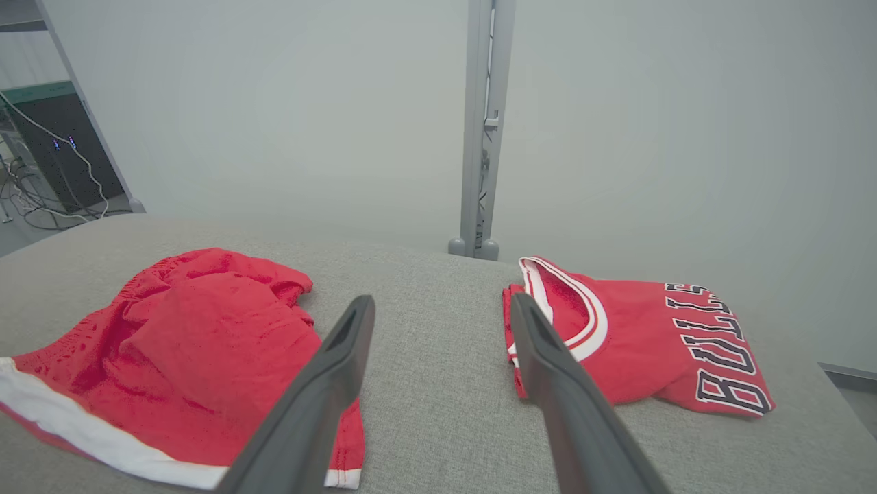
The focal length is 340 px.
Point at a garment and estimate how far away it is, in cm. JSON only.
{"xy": [147, 393], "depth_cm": 24.8}
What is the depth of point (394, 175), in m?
0.715
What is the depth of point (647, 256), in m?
0.669
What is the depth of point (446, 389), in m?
0.267
